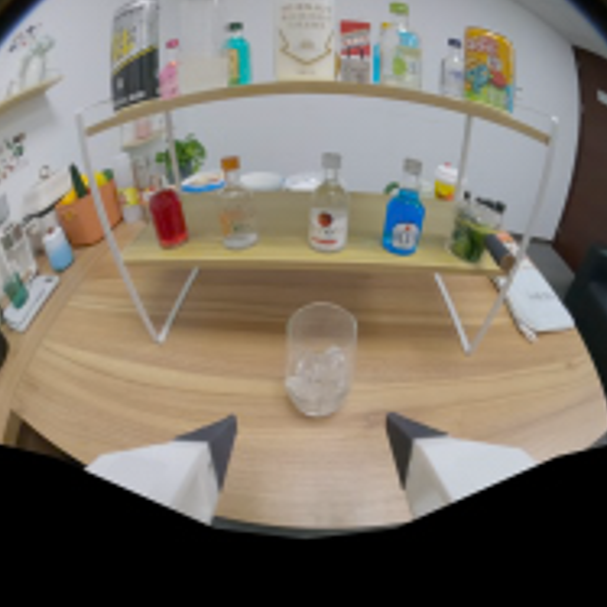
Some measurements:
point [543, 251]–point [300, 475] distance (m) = 3.03
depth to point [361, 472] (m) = 0.27
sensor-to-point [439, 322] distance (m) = 0.43
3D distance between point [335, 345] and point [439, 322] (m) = 0.22
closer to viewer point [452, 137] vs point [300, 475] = point [300, 475]
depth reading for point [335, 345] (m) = 0.31
